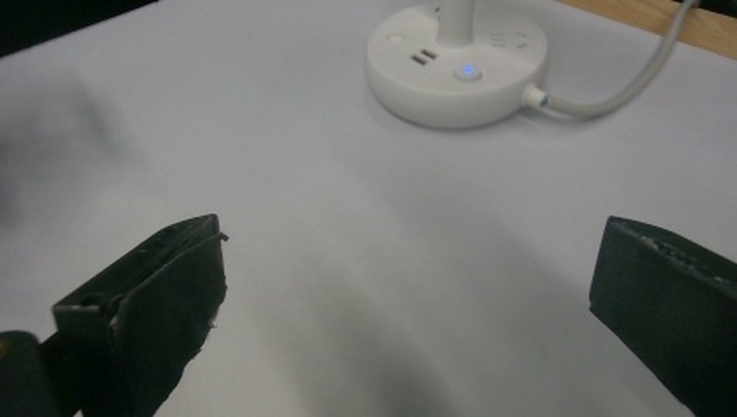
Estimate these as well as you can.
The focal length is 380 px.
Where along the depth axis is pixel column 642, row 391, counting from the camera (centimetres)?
That's 14.1 centimetres.

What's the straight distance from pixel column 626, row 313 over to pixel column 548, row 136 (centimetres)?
It comes to 17.1 centimetres.

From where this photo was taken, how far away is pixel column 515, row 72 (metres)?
Around 0.216 metres.

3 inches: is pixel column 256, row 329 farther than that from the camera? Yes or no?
yes

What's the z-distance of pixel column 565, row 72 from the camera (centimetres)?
That's 25.8 centimetres.

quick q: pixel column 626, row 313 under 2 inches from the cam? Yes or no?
no

